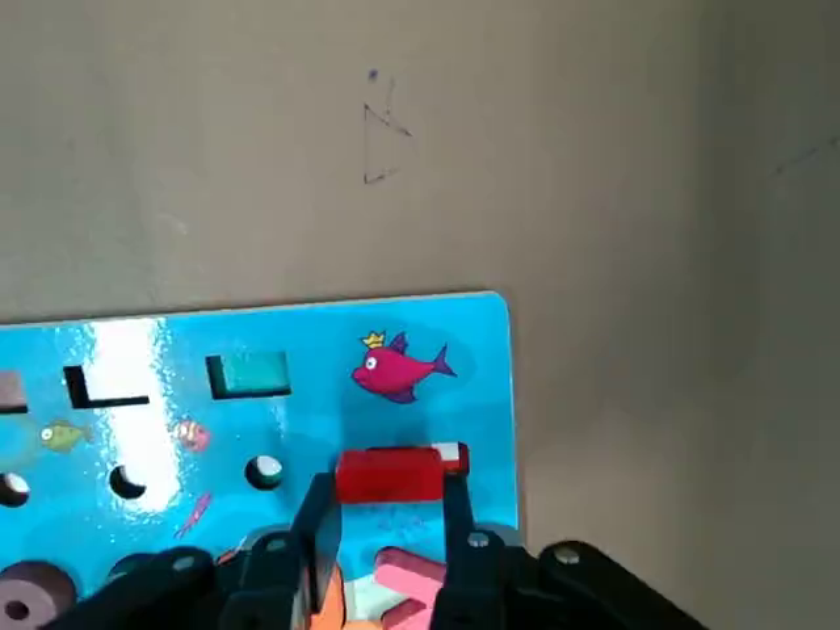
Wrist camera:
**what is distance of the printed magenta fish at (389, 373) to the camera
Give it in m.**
0.157 m

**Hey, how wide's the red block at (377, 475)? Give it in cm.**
1.5 cm

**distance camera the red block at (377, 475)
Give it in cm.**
14.7 cm

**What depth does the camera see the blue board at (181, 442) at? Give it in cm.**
16.2 cm

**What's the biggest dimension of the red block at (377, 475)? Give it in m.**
0.031 m

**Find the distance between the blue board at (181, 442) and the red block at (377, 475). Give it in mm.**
66 mm

